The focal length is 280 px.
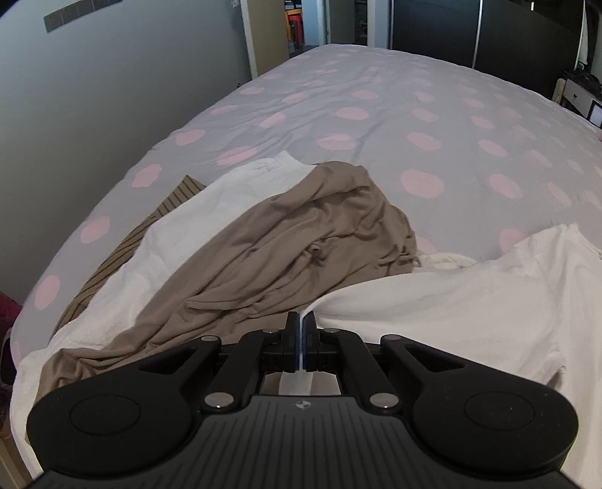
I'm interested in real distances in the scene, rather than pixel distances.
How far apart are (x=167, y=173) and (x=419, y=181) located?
0.458m

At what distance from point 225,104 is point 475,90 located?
0.864 m

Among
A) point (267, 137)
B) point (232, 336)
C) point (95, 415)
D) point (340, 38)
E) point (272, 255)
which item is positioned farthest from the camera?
point (340, 38)

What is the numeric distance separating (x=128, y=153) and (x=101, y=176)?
0.183m

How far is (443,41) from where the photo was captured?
1.521 m

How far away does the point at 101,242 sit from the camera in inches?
15.54

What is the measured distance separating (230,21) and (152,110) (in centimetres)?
80.0

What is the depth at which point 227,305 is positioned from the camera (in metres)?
0.210

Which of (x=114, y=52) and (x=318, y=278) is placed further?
(x=114, y=52)

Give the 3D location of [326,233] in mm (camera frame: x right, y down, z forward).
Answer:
(20, -17, 251)

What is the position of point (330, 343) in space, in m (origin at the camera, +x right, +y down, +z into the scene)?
(0.010, 0.036, 0.106)

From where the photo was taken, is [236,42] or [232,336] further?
[236,42]

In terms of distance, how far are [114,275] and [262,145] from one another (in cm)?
35.5

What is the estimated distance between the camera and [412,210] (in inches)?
14.96

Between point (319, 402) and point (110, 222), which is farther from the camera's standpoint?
point (110, 222)

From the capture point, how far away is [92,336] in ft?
0.681

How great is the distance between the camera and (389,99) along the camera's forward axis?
0.646 m

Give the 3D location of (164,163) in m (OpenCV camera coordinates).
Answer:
(-0.291, -0.186, 0.517)

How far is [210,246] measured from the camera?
23.5 centimetres

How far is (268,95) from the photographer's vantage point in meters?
0.699

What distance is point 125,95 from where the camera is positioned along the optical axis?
3.243 ft

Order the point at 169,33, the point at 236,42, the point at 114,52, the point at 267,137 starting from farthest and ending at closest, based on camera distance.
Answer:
the point at 236,42 → the point at 169,33 → the point at 114,52 → the point at 267,137
